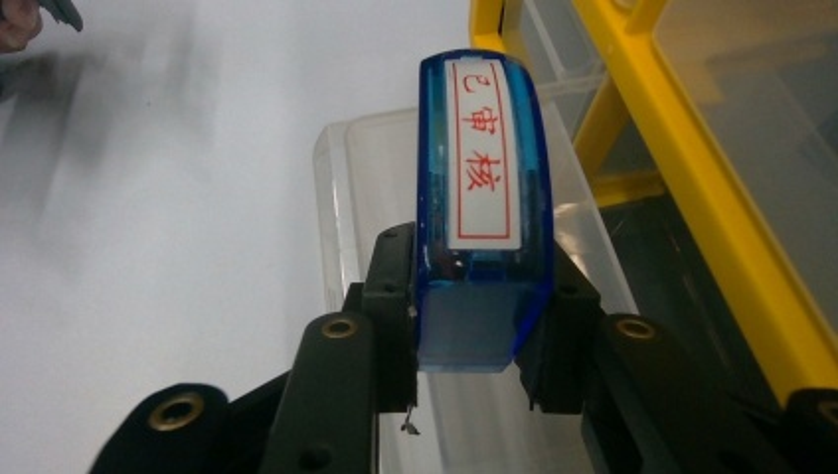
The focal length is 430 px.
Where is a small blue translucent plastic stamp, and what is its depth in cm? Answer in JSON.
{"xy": [485, 210], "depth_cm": 7.1}
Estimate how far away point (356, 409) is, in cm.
5.5
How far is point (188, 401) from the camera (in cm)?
6.0
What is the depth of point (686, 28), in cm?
10.8
